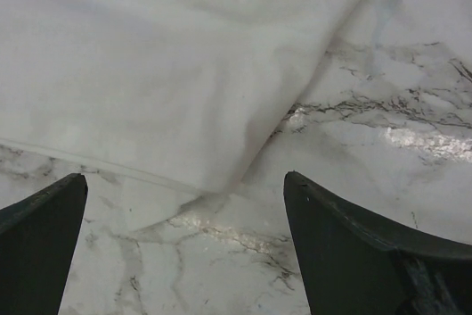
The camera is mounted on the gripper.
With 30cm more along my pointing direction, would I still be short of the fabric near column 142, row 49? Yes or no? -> No.
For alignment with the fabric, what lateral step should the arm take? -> Close to 3.4cm to the left.
